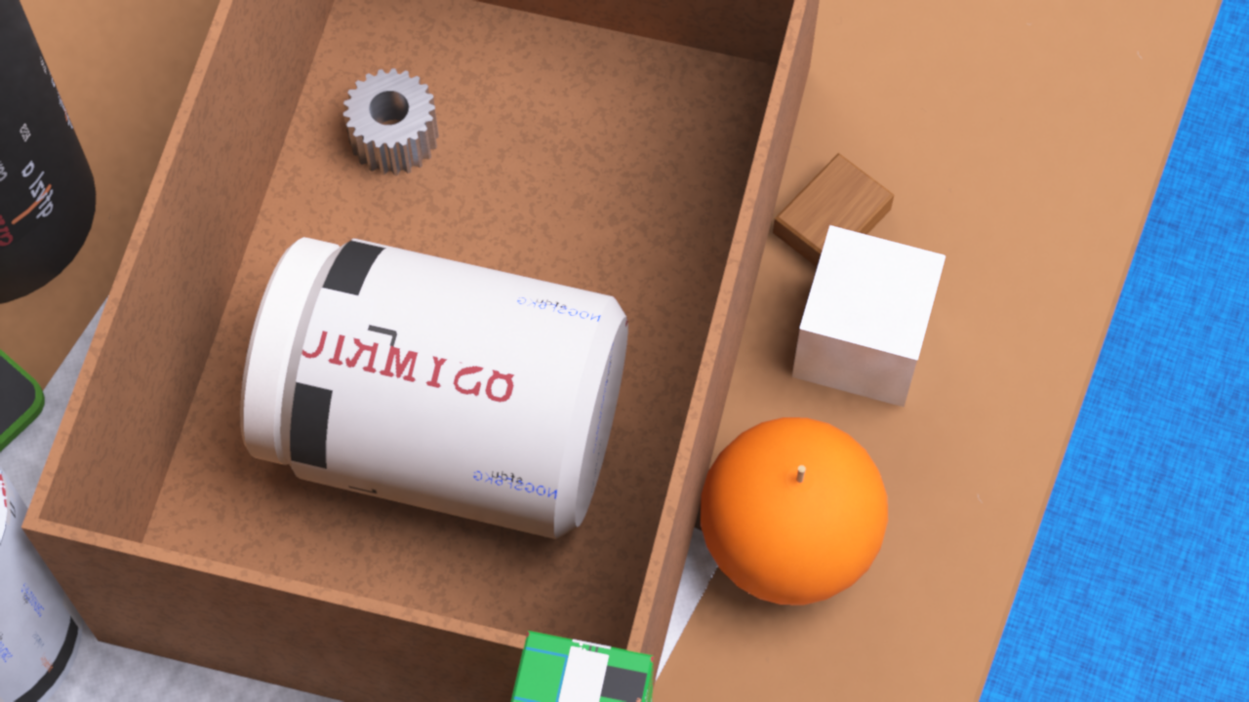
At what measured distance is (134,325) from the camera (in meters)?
0.797

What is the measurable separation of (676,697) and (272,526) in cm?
16.2

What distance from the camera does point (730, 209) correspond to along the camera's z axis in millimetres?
923

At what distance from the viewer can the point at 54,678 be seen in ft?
2.725

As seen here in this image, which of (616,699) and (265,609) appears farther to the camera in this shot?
(265,609)

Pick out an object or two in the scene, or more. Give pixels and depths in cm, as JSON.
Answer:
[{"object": "jar", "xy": [434, 383], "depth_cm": 79.8}, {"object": "gear", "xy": [384, 106], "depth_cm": 92.9}]

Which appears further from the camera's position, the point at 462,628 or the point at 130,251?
the point at 130,251

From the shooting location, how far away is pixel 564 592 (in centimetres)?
85.7

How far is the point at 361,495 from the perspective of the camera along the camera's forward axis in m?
0.873

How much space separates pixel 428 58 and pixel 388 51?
0.66 inches

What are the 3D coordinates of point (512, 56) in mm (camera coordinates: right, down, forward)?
(-45, -120, 952)

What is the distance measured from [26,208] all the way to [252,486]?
132 millimetres

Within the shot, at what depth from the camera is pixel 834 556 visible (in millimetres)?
813

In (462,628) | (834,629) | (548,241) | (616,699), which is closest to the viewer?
(616,699)

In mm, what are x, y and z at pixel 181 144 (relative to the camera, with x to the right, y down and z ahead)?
(-152, -71, 805)

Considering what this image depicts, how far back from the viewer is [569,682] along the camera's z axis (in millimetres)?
662

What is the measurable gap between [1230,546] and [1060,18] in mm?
688

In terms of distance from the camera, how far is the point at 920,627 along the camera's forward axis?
0.857 metres
